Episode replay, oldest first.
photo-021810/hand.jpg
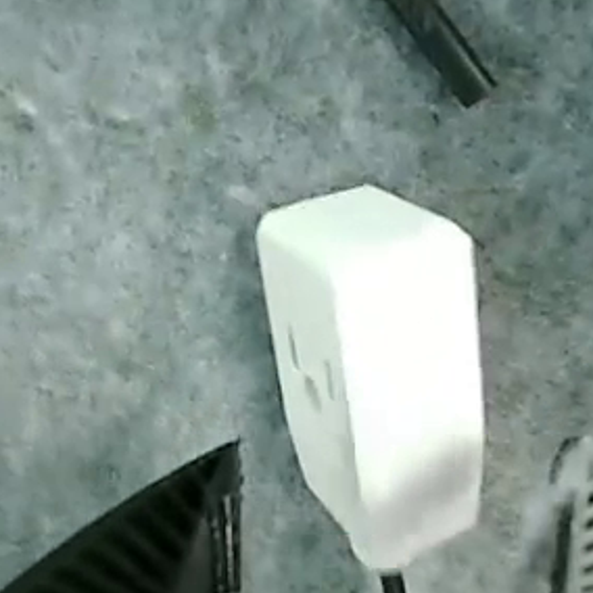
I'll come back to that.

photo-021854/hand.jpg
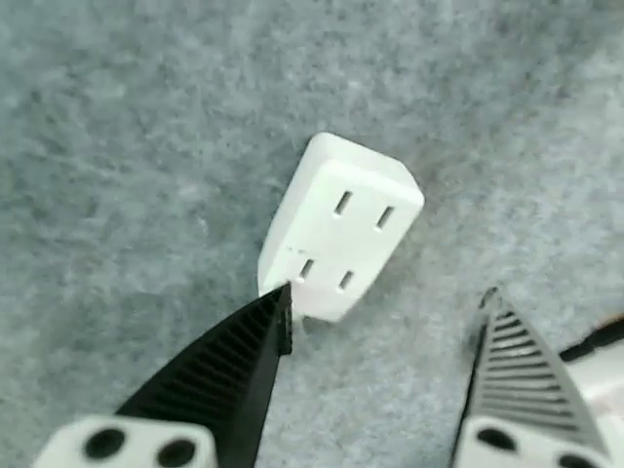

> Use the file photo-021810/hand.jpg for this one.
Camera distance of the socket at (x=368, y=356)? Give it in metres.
Roughly 0.118 m.
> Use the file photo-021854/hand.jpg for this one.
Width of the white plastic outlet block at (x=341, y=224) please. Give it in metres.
Roughly 0.033 m.
